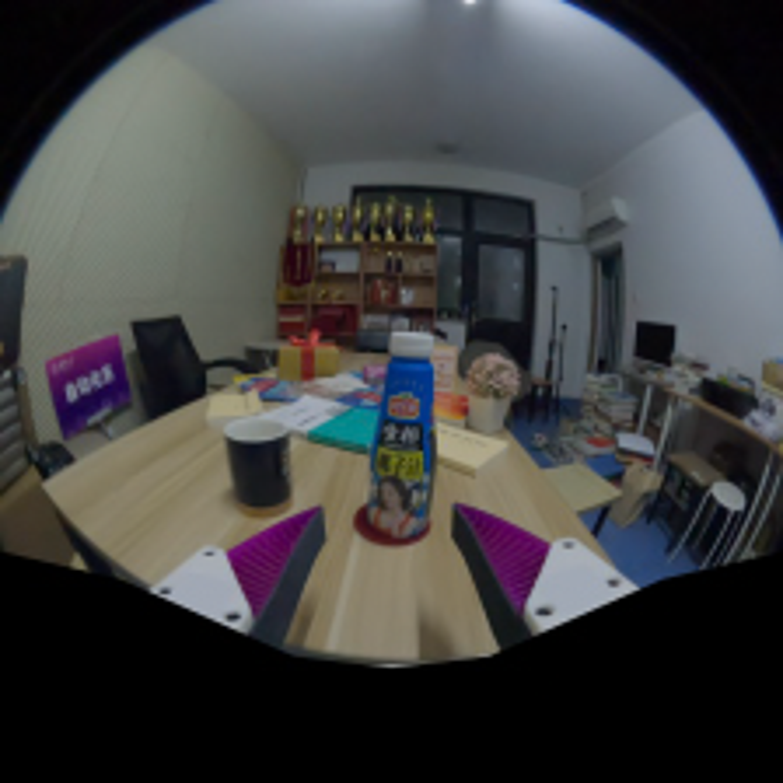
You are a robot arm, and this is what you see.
narrower than 4 cm, the tall bottle? Write 1 for yes and 0 for no.
0
Roughly how far is the dark cup at (x=256, y=463) from the tall bottle at (x=407, y=445) in the actual scene?
I get 16.6 cm.
What's the camera depth reading for the table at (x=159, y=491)?
Approximately 31.5 cm.
From this vantage point, how far off is the dark cup?
30.6 cm, roughly.
